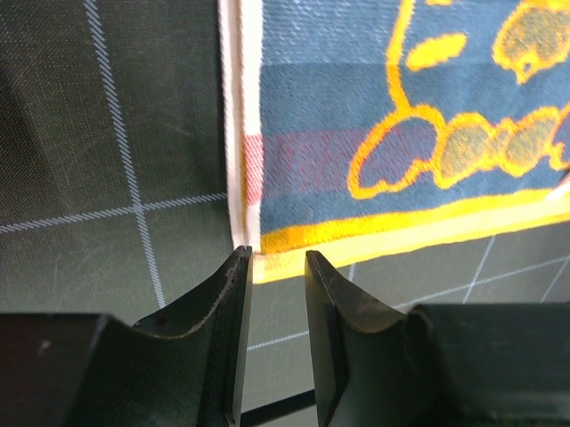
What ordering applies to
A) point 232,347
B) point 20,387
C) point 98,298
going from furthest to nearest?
point 98,298
point 232,347
point 20,387

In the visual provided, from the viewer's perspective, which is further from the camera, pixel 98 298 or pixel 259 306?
pixel 259 306

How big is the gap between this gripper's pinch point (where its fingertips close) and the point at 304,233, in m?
0.02

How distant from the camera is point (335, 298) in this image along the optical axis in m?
0.09

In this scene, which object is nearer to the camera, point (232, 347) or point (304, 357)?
point (232, 347)

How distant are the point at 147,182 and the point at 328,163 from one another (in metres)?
0.07

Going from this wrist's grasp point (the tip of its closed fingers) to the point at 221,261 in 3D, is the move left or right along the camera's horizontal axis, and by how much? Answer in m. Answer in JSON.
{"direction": "left", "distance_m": 0.027}

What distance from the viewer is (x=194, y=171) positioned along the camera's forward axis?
0.447ft

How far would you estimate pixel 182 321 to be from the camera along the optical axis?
0.07m

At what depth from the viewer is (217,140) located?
13.3 cm

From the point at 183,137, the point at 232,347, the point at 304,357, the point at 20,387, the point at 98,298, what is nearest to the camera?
the point at 20,387

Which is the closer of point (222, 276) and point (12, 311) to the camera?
point (222, 276)

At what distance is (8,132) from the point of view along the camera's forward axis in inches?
4.26

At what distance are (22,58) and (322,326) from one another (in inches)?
4.44

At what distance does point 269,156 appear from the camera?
0.458 feet

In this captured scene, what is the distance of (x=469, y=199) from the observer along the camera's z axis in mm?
191

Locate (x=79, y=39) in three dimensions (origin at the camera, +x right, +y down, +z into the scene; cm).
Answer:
(-6.1, -5.2, 10.2)

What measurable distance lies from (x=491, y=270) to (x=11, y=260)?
28.7cm

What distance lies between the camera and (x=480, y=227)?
210mm

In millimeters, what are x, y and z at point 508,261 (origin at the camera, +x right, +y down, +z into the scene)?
(167, 35, 259)

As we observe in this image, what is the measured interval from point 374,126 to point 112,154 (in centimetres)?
10.3

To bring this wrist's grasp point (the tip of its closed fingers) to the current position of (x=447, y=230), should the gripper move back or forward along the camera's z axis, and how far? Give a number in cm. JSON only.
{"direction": "forward", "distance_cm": 5.2}

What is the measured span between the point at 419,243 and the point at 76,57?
0.18m

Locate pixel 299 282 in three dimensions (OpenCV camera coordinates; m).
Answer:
(0.008, 0.037, 0.192)

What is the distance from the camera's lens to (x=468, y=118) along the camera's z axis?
6.33 inches

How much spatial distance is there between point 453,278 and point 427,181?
0.344ft

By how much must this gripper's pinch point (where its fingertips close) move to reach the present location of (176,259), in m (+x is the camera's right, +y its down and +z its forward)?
(-0.045, 0.001, 0.006)
